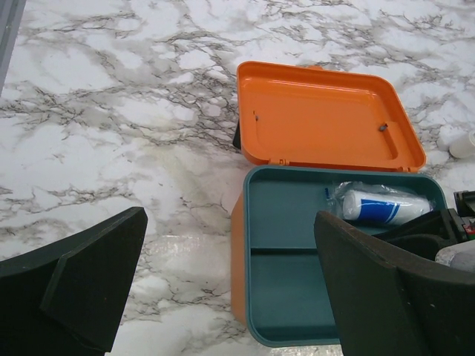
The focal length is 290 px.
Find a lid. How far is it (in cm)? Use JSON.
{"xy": [312, 116], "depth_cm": 37.2}
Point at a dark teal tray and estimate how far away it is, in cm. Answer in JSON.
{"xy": [289, 313], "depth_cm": 26.1}
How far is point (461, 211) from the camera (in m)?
0.23
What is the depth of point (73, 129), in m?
0.40
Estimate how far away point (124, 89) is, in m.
0.43
